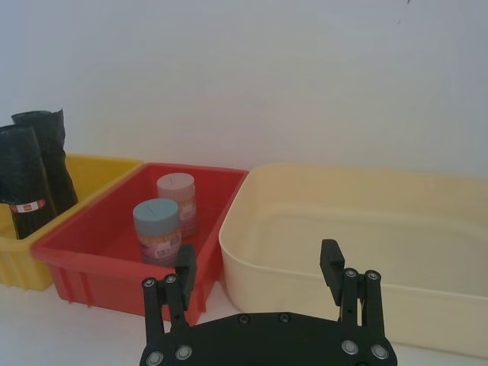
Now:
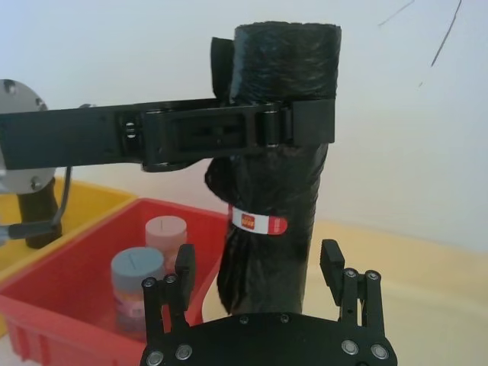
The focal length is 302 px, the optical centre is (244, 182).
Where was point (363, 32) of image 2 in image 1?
out of view
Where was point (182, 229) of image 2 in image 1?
[190, 182]
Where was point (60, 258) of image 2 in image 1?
[85, 217]
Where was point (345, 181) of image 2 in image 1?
[337, 124]
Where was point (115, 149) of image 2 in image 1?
moved
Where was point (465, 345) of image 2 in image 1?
[452, 255]
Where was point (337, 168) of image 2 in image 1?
[328, 113]
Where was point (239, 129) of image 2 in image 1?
moved
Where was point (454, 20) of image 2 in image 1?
out of view
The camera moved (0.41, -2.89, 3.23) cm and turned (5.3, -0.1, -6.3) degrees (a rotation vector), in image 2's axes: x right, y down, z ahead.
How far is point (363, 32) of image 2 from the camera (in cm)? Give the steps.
Match in image 1: out of view, so can't triangulate
Depth by eye ~ 39.9 cm
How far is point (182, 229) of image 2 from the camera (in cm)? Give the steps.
Match in image 1: (190, 182)
Lens distortion: small
Corrected for the turn = (190, 182) rotated by (-5.3, 0.1, 6.3) degrees = (189, 204)
Parallax in y = 204 - 229 = -25 px
Pixels from centre = 204 - 182 = 22 px
Depth = (focal length * move down - pixels from centre * move ahead) / parallax = (302 * (-2.89) - 22 * 3.23) / (-25) = (-872.78 - 71.06) / (-25) = -943.84 / (-25) = 37.8 cm
